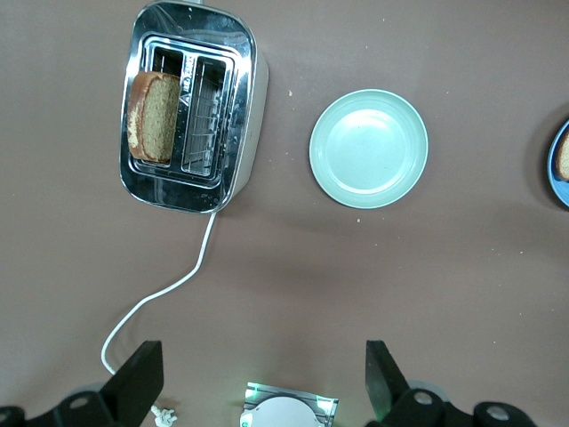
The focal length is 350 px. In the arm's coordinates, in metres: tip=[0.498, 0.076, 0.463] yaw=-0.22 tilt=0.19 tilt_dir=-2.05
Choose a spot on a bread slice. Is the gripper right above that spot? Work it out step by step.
Bread slice: at (155, 91)
Spot straight below the gripper: (293, 181)
Offset right in the picture ≈ -0.151 m
Offset up in the picture ≈ 0.140 m
Picture right, in the arm's axes = (cos(yaw), sin(yaw)) = (cos(-0.22), sin(-0.22)) = (0.976, -0.218)
Picture up, in the arm's axes = (-sin(yaw), cos(yaw)) = (0.218, 0.976)
Move = offset right * picture right + offset up * picture up = -0.151 * (0.976, -0.218) + 0.140 * (0.218, 0.976) = (-0.117, 0.170) m
Goal = tip + move = (0.498, 0.076) + (-0.117, 0.170) = (0.381, 0.246) m
Length of the move = sqrt((-0.117)^2 + 0.170^2) = 0.206 m
Lined up (within 0.02 m)? 0.206 >= 0.02, so no
